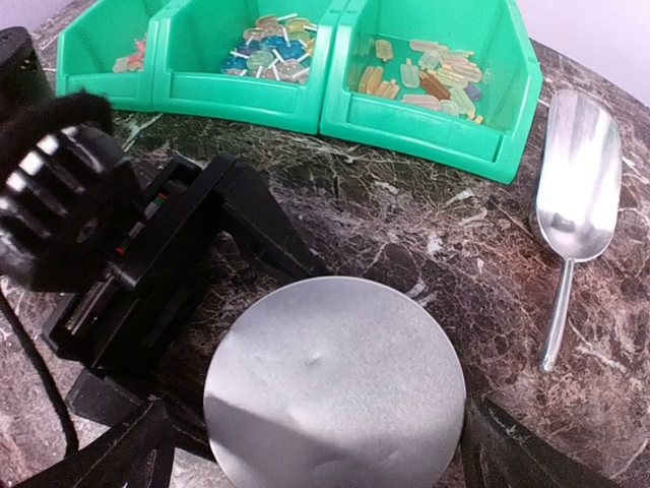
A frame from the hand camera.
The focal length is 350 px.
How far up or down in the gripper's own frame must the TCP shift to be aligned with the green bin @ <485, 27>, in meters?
up by 0.156

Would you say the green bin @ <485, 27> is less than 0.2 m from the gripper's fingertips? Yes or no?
no

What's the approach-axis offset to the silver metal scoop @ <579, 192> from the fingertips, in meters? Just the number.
0.107

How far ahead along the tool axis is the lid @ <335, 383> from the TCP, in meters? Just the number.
0.009

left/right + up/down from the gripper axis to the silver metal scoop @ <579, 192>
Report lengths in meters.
right by 0.162, up by 0.043

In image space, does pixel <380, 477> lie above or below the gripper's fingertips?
below

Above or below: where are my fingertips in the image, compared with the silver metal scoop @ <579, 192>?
below

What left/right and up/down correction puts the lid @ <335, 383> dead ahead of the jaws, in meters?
right by 0.006, up by 0.007

